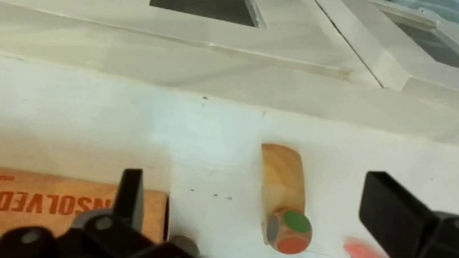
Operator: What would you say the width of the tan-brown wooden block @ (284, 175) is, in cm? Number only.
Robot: 2.4
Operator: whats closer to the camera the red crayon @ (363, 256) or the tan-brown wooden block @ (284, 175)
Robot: tan-brown wooden block
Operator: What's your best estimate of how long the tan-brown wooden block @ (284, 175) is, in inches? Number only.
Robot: 2.4
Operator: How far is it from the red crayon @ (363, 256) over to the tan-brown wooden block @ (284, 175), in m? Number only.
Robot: 0.111
